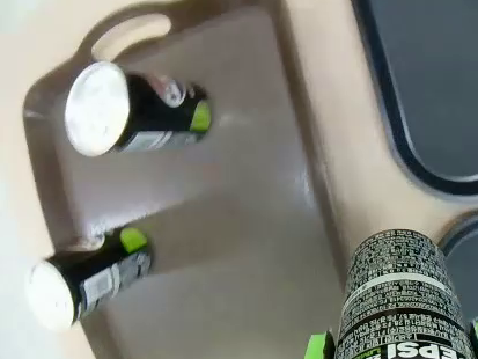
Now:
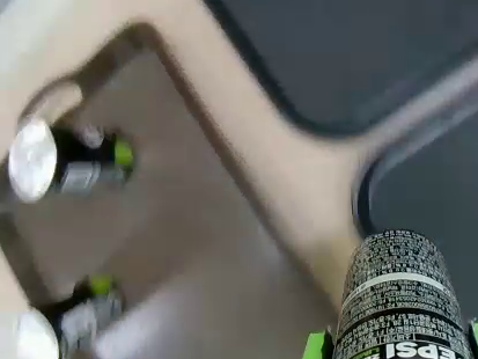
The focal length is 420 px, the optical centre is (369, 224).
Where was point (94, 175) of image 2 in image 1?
[164, 137]
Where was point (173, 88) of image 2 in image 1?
[278, 62]
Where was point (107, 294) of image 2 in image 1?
[137, 254]
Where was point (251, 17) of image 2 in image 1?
[392, 17]
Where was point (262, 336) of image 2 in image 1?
[286, 346]
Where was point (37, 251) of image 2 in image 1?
[72, 175]
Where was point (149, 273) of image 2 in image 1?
[189, 246]
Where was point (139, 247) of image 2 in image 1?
[187, 216]
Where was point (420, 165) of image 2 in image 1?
out of view
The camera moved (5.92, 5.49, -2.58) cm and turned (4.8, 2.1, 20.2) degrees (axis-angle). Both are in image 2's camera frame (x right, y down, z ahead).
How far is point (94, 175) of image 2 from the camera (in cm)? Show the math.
In image 1: (164, 137)
Lens distortion: too large to triangulate
Estimated depth ≈ 27.7 cm
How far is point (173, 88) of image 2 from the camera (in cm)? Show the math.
In image 1: (278, 62)
Lens distortion: too large to triangulate
Estimated depth ≈ 33.4 cm
